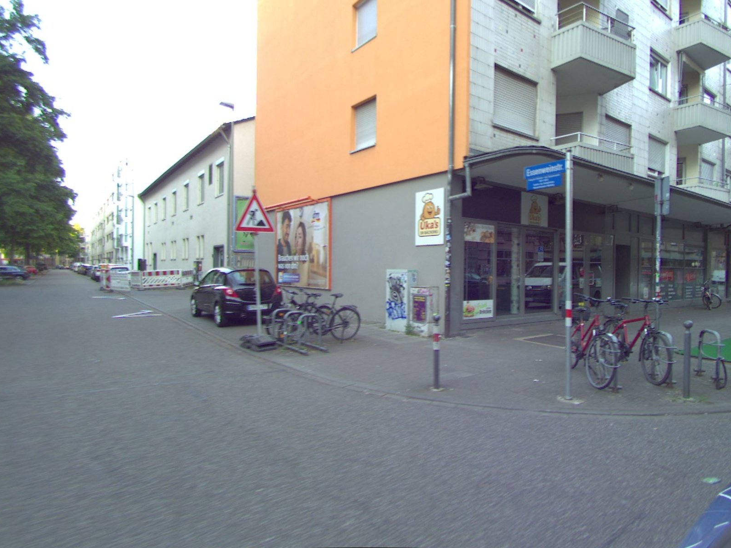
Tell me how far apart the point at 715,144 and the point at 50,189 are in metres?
43.5

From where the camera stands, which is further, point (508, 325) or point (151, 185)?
point (151, 185)

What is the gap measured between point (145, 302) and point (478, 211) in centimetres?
1366

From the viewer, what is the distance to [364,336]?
9.68 m

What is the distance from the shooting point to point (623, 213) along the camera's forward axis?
1450 cm

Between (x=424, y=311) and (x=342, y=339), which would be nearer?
(x=342, y=339)

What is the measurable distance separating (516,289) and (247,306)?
22.3ft

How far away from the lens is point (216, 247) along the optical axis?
86.8 ft

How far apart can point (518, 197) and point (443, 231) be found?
2.49 m

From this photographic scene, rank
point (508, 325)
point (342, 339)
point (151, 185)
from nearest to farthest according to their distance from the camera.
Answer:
point (342, 339), point (508, 325), point (151, 185)

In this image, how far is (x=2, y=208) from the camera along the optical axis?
33143 mm

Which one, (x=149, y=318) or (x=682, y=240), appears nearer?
(x=149, y=318)

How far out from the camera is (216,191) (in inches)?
1033

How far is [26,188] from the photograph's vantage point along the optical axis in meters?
32.8

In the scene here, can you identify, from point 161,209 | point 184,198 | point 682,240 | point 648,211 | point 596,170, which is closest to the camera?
point 596,170

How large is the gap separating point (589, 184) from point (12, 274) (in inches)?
1899

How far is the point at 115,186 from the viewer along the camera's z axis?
190 ft

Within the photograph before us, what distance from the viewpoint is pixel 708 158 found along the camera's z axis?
1812 centimetres

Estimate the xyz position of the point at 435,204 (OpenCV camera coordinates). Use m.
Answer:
(1.57, -1.50, 10.12)

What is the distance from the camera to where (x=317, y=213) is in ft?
46.8

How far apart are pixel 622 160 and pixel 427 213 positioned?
537 cm

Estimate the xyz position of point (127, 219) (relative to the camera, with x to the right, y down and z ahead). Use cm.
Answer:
(-2645, -582, 5066)

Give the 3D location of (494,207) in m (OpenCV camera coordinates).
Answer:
(3.00, -1.49, 10.52)
